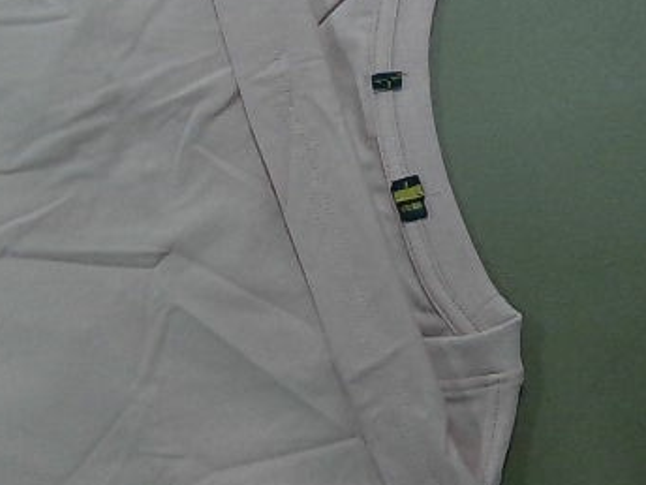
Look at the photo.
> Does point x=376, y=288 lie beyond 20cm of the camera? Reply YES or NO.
YES
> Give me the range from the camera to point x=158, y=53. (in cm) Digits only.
38.3
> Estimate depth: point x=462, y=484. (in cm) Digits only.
32.1
